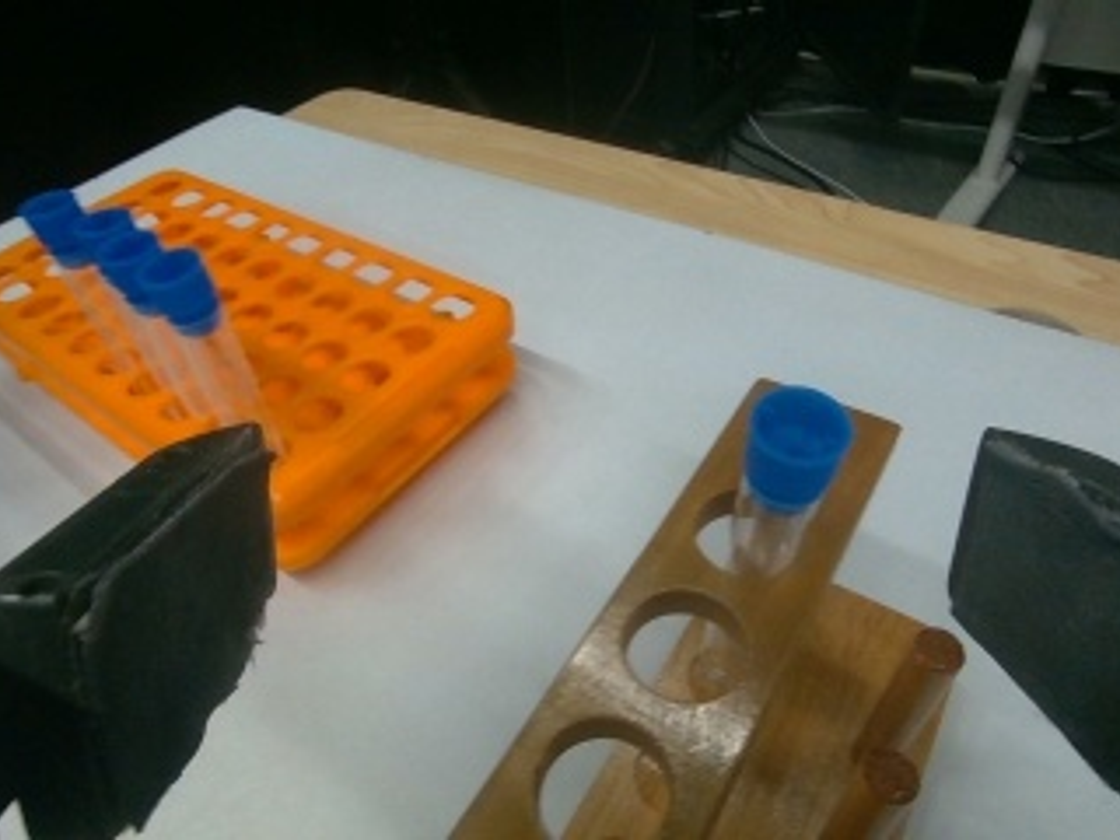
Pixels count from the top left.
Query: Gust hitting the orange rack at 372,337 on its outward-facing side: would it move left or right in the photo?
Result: right
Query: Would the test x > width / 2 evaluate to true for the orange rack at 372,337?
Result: no
